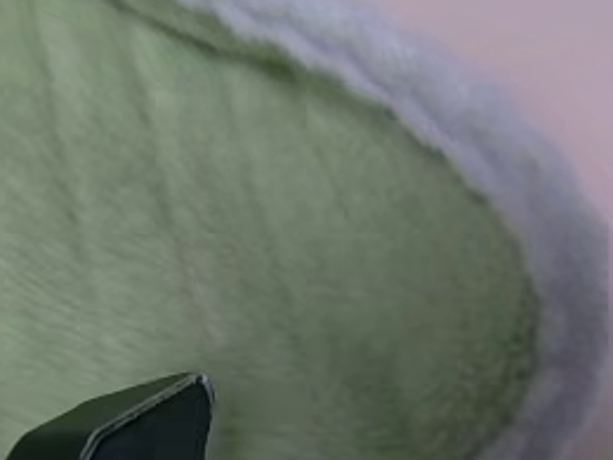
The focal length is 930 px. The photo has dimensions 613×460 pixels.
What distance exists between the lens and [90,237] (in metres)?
0.129

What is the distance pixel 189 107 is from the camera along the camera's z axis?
142 millimetres

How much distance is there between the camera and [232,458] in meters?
0.116

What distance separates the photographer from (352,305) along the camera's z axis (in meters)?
0.129

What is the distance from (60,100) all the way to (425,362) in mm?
63

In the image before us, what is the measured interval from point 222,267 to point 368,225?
22 millimetres

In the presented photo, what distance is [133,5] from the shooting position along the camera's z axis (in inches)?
5.92

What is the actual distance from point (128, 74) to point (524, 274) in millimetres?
65

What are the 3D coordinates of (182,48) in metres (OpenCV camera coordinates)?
(-0.018, -0.027, 0.148)

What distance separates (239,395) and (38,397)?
2.4 centimetres

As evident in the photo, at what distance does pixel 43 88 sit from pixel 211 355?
0.047 m

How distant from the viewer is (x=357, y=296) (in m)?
0.130

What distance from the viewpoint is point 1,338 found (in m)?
0.120

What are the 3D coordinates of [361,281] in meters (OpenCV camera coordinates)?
(0.008, 0.007, 0.131)

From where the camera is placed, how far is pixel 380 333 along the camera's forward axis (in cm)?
12.7

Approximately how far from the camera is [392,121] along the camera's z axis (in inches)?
5.68

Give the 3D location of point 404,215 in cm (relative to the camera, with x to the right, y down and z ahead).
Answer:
(1.4, -0.2, 13.7)
